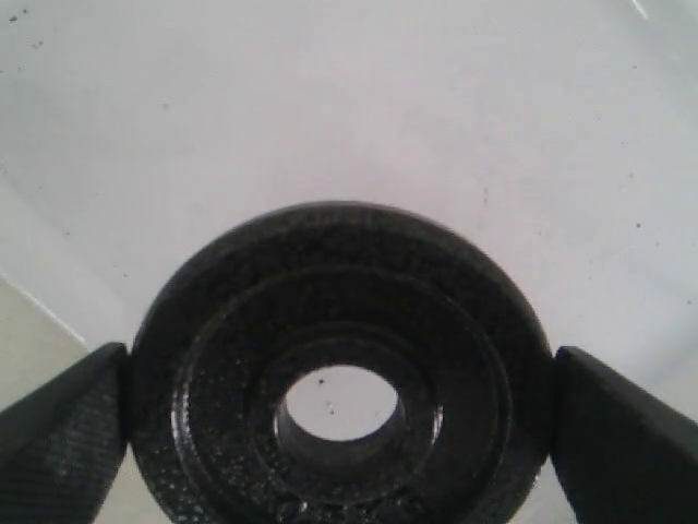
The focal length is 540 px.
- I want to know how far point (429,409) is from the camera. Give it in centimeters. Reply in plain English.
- Point (429,409) sits 8.8 cm from the camera.
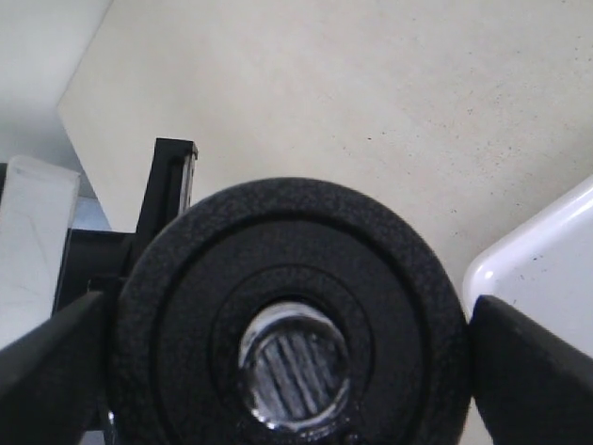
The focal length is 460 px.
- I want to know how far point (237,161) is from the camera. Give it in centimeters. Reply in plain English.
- Point (237,161) sits 50.0 cm from the camera.
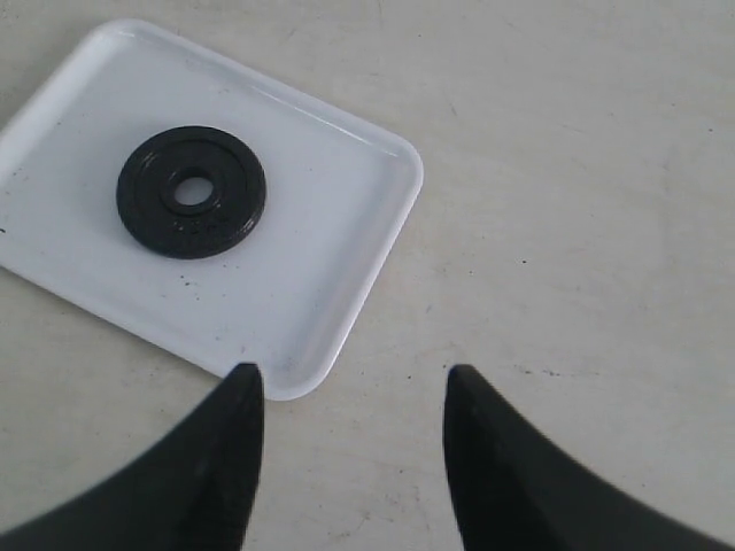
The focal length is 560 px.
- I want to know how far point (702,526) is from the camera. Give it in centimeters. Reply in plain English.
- Point (702,526) sits 31.6 cm from the camera.
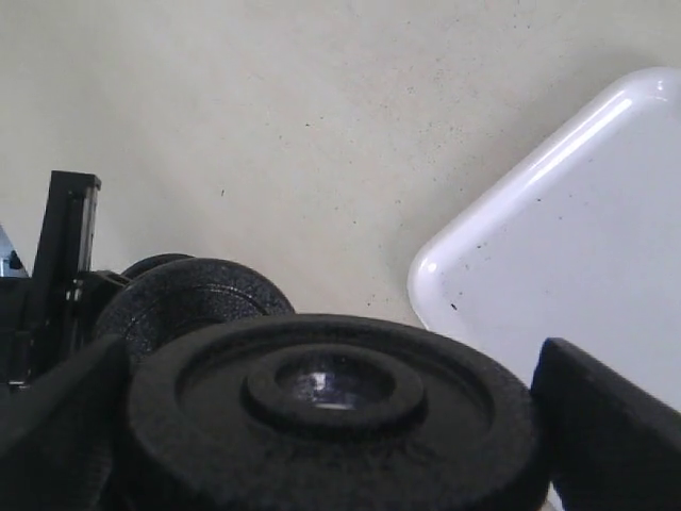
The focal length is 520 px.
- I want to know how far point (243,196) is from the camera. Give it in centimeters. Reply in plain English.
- Point (243,196) sits 42.2 cm from the camera.
